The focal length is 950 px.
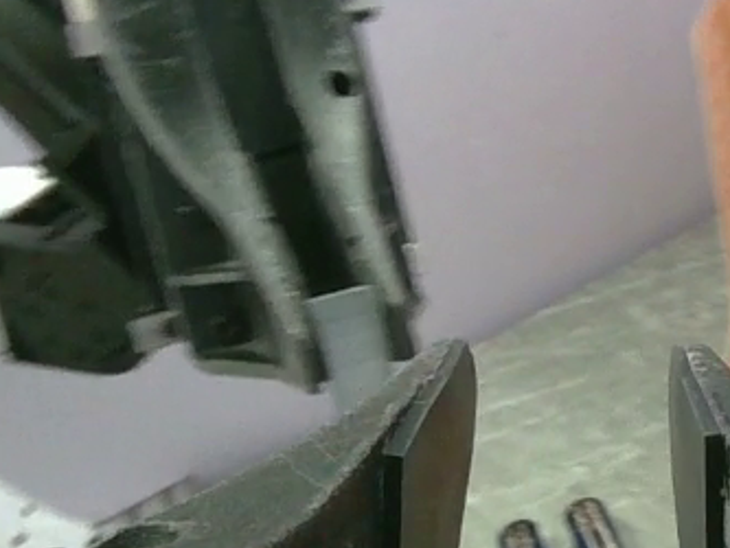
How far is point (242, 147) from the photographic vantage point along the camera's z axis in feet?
0.822

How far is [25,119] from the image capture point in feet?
1.182

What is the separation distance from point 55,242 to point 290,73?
14.5cm

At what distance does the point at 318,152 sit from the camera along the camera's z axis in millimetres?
237

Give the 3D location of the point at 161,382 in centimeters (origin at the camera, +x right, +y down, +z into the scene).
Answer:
(-15.8, 8.8, 84.4)

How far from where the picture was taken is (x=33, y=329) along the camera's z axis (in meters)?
0.380

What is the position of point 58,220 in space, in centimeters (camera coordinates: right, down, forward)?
(-10.4, -1.9, 37.0)

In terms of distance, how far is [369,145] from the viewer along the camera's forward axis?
0.829ft

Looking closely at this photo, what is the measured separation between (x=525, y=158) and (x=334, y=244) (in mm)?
676

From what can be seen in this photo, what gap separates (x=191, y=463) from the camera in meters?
0.877

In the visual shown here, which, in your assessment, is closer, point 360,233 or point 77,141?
point 360,233

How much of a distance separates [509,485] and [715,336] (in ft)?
0.703

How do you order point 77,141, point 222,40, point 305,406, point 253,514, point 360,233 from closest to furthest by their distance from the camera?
1. point 253,514
2. point 360,233
3. point 222,40
4. point 77,141
5. point 305,406

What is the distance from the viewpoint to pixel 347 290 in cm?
21.2

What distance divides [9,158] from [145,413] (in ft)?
0.748

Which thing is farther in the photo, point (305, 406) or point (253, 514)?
point (305, 406)

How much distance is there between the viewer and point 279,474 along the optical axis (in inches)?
3.88

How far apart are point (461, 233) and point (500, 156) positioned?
7.9 cm

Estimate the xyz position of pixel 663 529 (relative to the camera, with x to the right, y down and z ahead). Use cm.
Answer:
(19.3, 16.8, 59.9)

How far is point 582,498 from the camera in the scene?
65.8 centimetres

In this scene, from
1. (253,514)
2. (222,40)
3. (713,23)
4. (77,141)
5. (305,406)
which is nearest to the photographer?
(253,514)

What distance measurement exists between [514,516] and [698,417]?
59.6cm

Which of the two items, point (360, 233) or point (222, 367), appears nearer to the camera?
point (360, 233)
